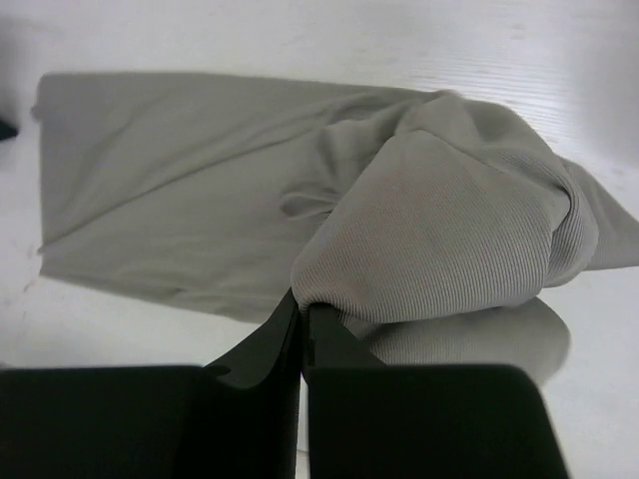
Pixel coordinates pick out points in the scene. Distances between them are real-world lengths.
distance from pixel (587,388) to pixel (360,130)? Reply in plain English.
About 32.4 cm, straight-line.
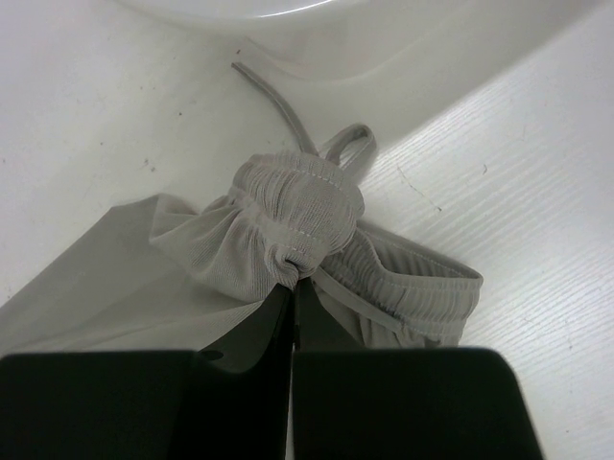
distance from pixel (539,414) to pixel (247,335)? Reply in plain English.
About 24.8 cm, straight-line.
